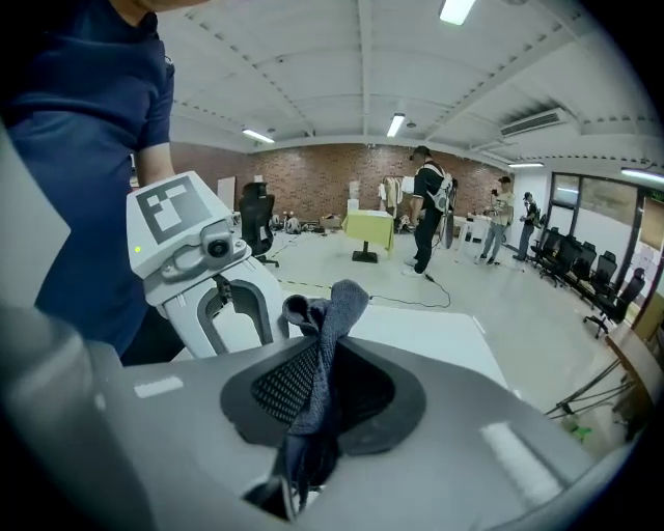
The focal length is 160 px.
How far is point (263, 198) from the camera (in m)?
1.614
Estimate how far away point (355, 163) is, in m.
3.942
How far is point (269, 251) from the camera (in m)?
2.872
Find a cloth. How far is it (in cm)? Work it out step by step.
Pixel: (367, 225)
Edges: (346, 216), (392, 233)
Span in pixels = sqrt((392 - 346)^2 + (233 - 216)^2) = 49 px
Real span: about 64.9 cm
Distance from the camera = focal length * real span / span in pixels = 160 * 64.9 / 49 = 211.9 cm
